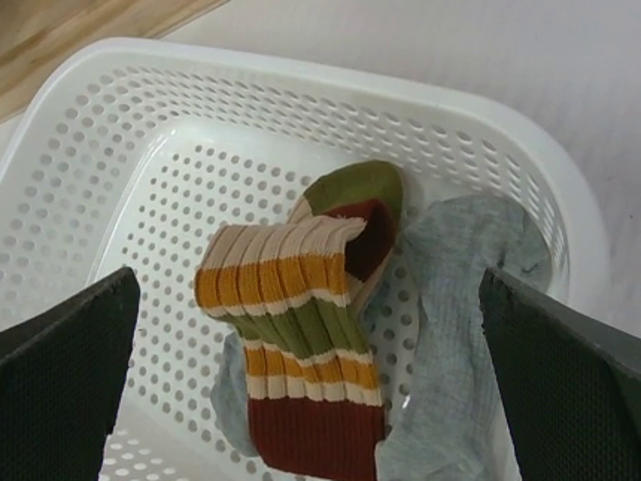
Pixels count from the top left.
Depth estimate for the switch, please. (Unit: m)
I can't tell, because I don't see any switch.
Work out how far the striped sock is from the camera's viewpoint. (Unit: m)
Looks like 0.269 m.
